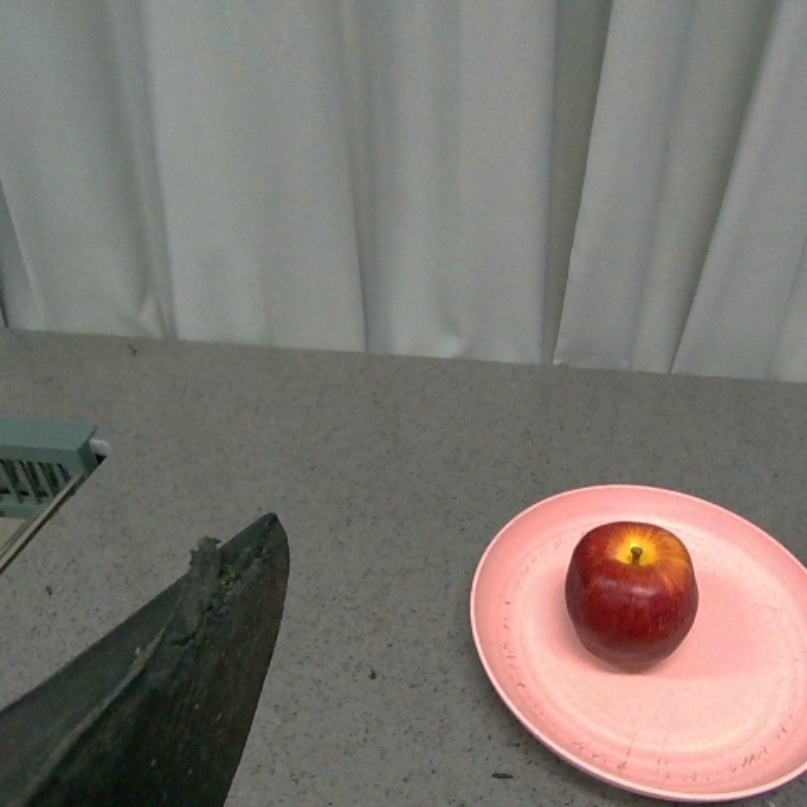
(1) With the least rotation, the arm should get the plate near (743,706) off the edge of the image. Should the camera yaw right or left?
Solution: left
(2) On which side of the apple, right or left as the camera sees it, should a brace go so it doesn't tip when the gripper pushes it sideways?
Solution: right
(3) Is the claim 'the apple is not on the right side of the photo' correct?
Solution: no
